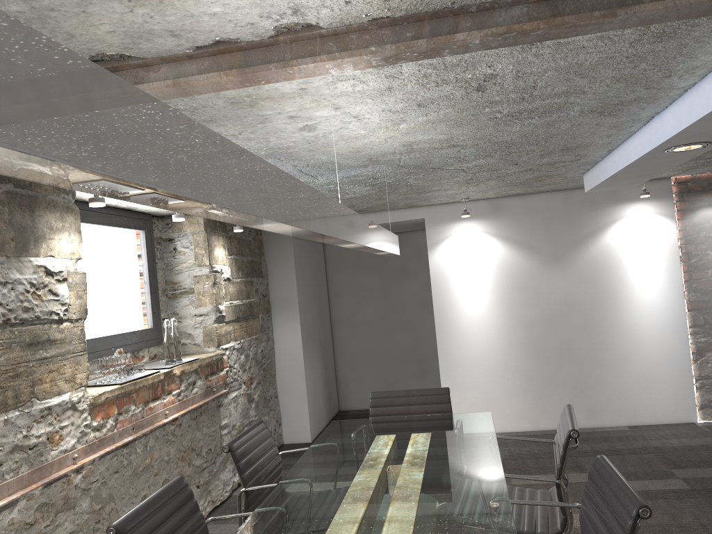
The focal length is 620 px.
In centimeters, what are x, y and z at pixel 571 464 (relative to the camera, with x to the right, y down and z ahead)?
(160, 146, 458)

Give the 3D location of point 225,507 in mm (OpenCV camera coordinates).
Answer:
(-920, 1700, 4352)

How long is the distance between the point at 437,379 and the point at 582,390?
1.92m

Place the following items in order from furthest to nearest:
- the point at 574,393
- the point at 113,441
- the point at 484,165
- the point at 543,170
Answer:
1. the point at 574,393
2. the point at 543,170
3. the point at 484,165
4. the point at 113,441

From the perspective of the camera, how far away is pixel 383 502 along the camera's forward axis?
2.19m

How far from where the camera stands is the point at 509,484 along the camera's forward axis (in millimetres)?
4279

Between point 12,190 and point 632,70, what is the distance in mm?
2533

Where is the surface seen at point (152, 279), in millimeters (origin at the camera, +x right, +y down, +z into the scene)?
(-1490, 94, 4518)

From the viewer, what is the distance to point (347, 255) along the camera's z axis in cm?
729

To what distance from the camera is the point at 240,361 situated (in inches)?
200

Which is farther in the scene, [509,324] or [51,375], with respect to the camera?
[509,324]

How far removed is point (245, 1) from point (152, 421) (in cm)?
279

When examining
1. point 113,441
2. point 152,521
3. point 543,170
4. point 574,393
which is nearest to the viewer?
point 152,521

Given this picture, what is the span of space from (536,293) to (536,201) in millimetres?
840

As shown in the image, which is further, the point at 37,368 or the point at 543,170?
the point at 543,170

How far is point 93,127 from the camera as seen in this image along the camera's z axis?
23.7 inches

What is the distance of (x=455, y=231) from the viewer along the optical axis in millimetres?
5728

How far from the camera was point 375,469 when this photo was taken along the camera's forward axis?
258 cm

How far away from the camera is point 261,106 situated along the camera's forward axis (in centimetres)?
219

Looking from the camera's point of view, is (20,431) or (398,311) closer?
(20,431)

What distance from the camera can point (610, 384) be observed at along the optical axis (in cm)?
549

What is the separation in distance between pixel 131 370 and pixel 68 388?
0.71m

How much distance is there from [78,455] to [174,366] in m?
1.11
